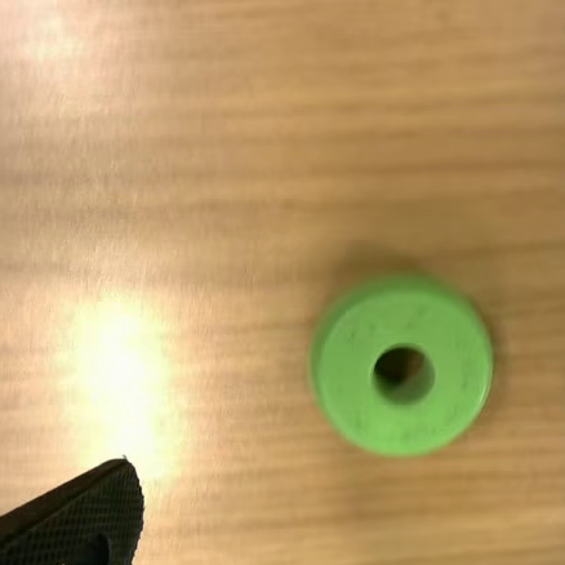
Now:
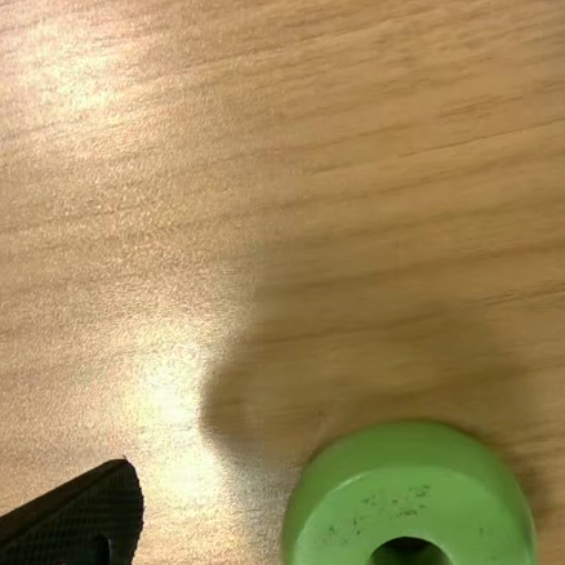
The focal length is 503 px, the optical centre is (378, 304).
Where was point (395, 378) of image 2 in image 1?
[402, 247]
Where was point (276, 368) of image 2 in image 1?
[315, 229]
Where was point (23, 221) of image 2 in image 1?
[136, 90]
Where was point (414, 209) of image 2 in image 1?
[431, 124]
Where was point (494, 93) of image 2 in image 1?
[497, 49]
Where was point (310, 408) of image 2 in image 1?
[336, 263]
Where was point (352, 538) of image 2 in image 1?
[367, 342]
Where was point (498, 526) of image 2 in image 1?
[469, 342]
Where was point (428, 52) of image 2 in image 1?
[455, 13]
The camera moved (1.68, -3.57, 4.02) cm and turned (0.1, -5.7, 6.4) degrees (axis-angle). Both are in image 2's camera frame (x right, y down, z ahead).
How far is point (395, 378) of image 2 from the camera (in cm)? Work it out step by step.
In image 1: (402, 247)
Lens distortion: small
Without the rotation = (402, 247) rotated by (-0.1, 5.7, -6.4) degrees = (446, 242)
Shift in y = 242 − 378 = -136 px
Pixels from centre = 242 − 304 = -62 px
Depth = (focal length × move down − pixels from centre × move ahead) / shift = (503 × (-3.57) − (-62) × 4.02) / (-136) = (-1795.71 − (-249.24)) / (-136) = -1546.47 / (-136) = 11.4 cm
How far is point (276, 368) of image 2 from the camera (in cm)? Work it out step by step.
In image 1: (315, 229)
Lens distortion: small
Without the rotation = (315, 229) rotated by (-0.1, 5.7, -6.4) degrees = (357, 235)
Shift in y = 235 − 368 = -133 px
Pixels from centre = 235 − 304 = -69 px
Depth = (focal length × move down − pixels from centre × move ahead) / shift = (503 × (-3.57) − (-69) × 4.02) / (-133) = (-1795.71 − (-277.38)) / (-133) = -1518.33 / (-133) = 11.4 cm
